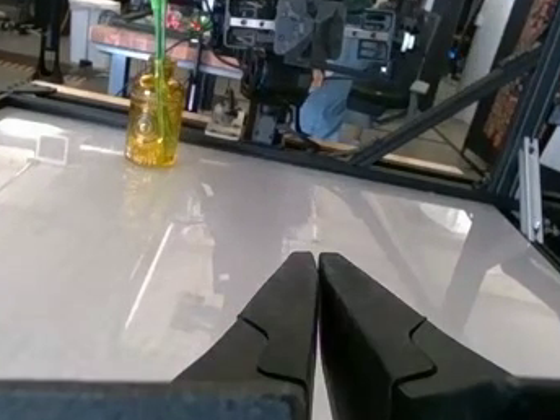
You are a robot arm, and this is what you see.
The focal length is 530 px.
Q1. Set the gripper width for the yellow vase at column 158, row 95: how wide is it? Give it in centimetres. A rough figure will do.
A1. about 6 cm

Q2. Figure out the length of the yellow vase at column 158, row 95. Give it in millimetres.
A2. about 122 mm

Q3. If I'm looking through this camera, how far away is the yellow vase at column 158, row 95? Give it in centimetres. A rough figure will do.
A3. about 61 cm

